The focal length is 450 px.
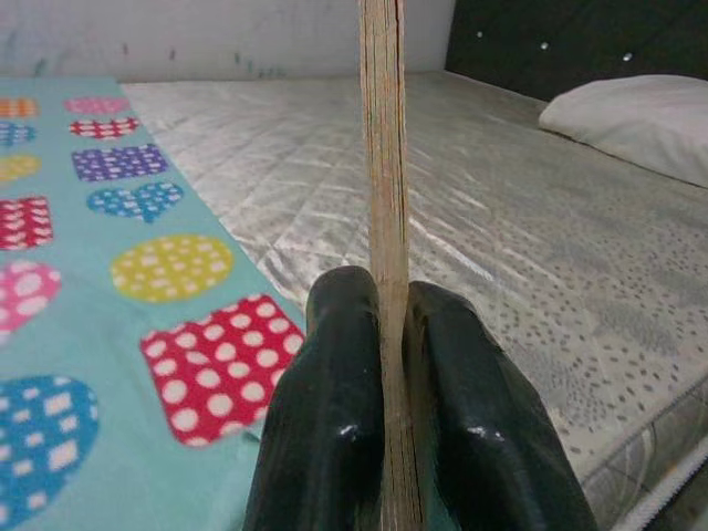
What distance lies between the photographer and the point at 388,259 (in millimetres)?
97

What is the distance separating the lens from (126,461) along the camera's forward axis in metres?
0.31

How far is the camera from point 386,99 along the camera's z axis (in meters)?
0.10

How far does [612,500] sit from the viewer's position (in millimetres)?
345

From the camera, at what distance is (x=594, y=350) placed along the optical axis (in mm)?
457

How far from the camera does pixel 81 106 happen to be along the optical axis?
0.95 meters

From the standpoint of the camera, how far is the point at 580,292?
1.780ft

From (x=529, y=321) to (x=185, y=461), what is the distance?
0.36 m

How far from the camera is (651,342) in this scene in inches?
18.69

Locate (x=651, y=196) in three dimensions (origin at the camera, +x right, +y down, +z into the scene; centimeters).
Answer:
(55.6, -13.1, 85.2)

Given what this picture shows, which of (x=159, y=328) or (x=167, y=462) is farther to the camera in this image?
(x=159, y=328)

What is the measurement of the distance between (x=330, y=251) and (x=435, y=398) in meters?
0.51

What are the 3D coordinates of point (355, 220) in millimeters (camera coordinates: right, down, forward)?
(-4, -64, 650)

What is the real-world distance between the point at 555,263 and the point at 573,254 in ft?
0.15

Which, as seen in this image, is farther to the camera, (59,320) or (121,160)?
(121,160)

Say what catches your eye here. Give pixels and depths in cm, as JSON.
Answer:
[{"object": "thin book", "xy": [384, 220], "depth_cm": 9.8}]

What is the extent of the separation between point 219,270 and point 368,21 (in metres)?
0.45

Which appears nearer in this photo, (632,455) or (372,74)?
(372,74)
